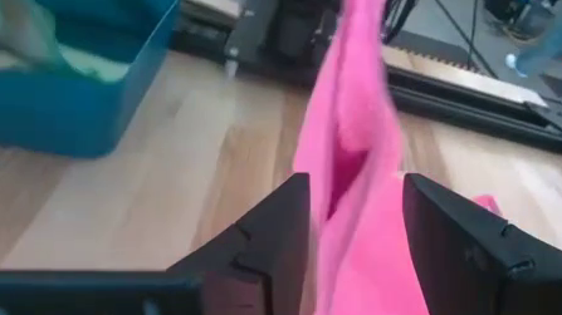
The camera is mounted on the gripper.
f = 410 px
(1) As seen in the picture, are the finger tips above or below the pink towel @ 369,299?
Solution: above
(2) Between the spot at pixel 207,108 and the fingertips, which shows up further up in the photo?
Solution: the spot at pixel 207,108
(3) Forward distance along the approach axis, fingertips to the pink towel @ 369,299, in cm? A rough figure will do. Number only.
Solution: 10
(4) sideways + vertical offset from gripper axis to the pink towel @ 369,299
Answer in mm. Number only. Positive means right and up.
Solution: [+20, -137]
